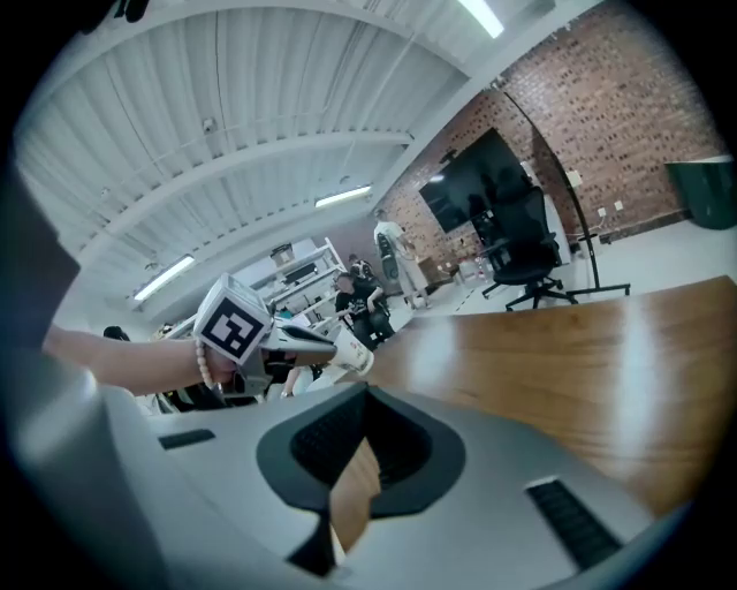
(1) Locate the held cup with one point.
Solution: x=347, y=353
